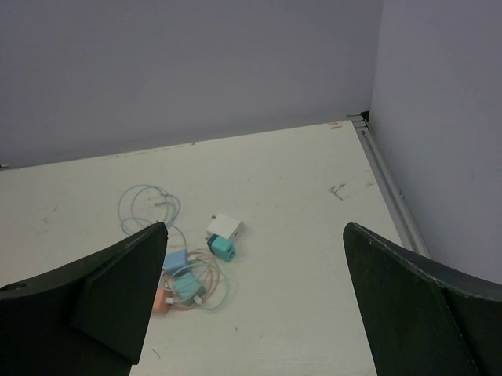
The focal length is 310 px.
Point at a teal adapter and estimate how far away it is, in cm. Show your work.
Pixel: (220, 246)
Opposite edges: (207, 241), (235, 254)
Size in the image = √((235 − 207)² + (254 − 241)²) = 31 px
Real size ≈ 5.9 cm
Distance = focal length × real size ÷ size in the image = 310 × 5.9 ÷ 31 = 59.0 cm
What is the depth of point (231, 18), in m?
0.688
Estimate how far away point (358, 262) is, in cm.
12.8
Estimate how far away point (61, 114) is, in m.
0.851
